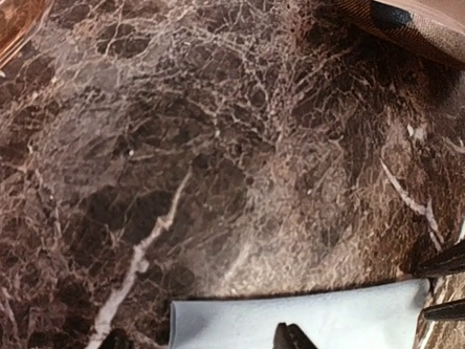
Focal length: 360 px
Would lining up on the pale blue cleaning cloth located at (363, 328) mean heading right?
Yes.
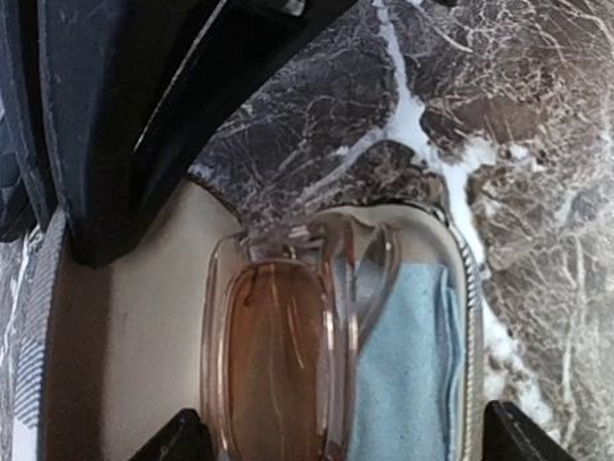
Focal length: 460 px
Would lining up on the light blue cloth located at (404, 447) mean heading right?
Yes.
